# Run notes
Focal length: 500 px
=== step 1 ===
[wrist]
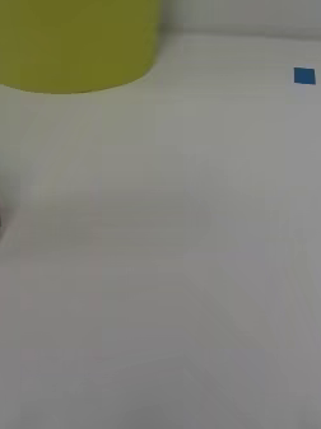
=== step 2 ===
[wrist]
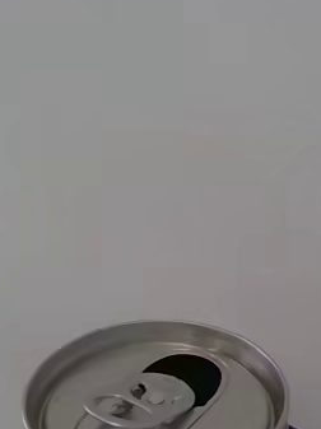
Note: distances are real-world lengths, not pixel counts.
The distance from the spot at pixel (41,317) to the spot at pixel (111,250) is 0.09 metres.
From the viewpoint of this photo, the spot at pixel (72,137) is 0.22 metres away.
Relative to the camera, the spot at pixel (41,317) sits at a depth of 0.30 metres.
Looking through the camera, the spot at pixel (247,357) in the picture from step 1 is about 0.21 metres away.
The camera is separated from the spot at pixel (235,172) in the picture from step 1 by 0.33 metres.
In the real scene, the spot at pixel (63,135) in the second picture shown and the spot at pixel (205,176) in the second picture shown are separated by 0.07 metres, point to point.
